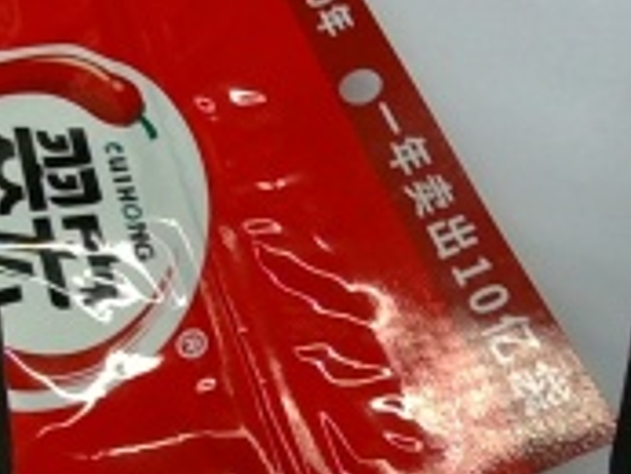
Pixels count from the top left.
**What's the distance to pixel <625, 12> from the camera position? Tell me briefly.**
Pixel <625, 12> lies at roughly 0.20 m from the camera.

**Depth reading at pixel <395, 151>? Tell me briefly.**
The depth at pixel <395, 151> is 0.15 m.

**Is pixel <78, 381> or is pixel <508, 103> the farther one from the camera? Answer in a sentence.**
Between pixel <78, 381> and pixel <508, 103>, the more distant from the lens is pixel <508, 103>.

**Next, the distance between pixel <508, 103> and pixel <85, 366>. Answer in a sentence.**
Measured point to point, pixel <508, 103> and pixel <85, 366> are 0.11 m apart.

